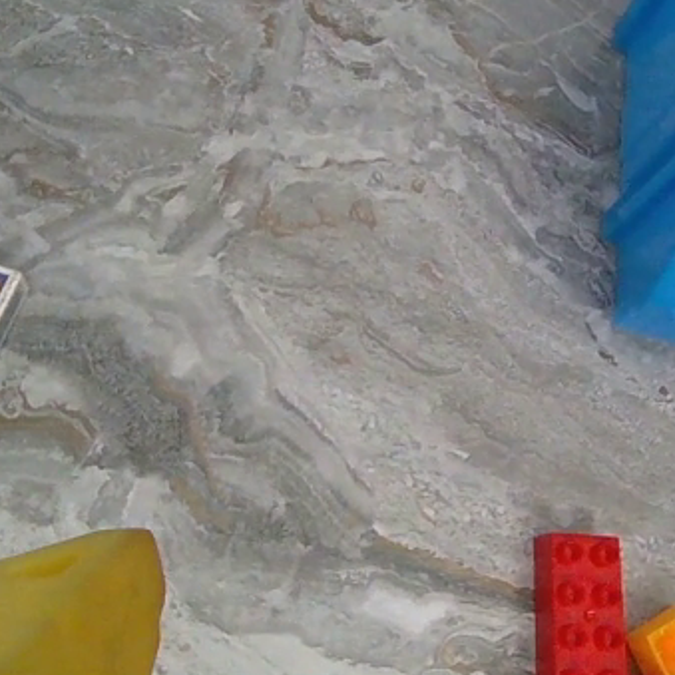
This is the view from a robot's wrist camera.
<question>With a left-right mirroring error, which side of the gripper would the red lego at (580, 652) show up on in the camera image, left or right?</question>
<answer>left</answer>
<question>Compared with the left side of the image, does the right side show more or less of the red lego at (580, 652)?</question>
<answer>more</answer>
